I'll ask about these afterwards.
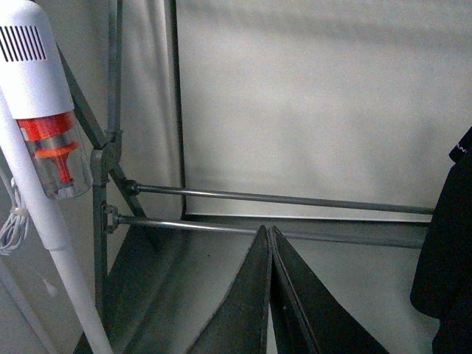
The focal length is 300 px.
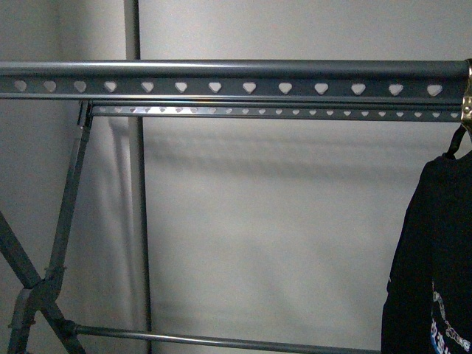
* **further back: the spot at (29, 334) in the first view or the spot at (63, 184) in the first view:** the spot at (29, 334) in the first view
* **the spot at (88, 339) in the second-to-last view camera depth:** 70.0 cm
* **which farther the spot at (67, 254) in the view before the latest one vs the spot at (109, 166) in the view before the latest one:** the spot at (109, 166) in the view before the latest one
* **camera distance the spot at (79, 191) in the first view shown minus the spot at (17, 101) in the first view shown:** 10.7 cm
